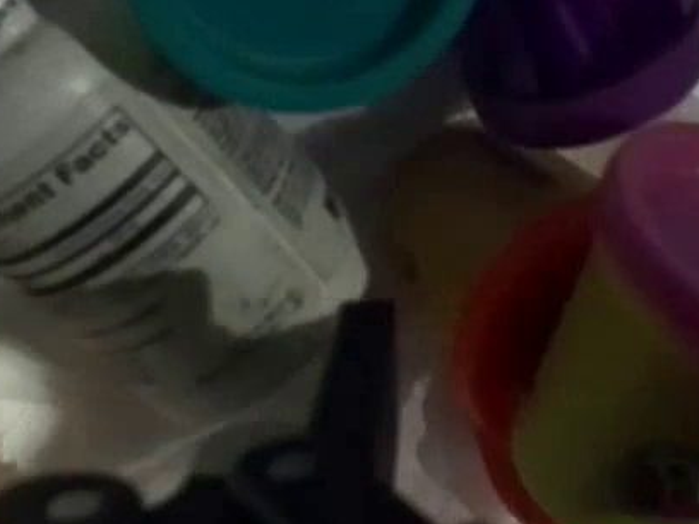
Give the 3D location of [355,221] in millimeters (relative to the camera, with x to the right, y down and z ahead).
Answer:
(1, -7, 227)

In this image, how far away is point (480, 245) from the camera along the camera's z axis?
20.3cm

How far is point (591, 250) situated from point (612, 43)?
0.039 metres

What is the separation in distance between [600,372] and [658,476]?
18 mm

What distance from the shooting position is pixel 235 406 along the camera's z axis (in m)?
0.199

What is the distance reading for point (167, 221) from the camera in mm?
176

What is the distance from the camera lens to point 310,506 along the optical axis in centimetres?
11.4

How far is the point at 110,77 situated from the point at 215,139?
0.059ft

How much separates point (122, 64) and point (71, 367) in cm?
8.2

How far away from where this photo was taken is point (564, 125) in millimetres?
197

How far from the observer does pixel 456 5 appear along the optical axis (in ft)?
0.545

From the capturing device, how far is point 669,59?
19.3 centimetres

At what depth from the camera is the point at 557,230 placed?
191 millimetres

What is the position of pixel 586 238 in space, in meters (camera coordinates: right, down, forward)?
(0.036, -0.004, 0.189)

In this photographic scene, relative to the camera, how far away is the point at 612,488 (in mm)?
184

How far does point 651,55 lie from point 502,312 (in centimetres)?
4.7

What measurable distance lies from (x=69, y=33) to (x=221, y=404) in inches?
2.48

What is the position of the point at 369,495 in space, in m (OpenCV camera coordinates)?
(0.002, 0.021, 0.115)
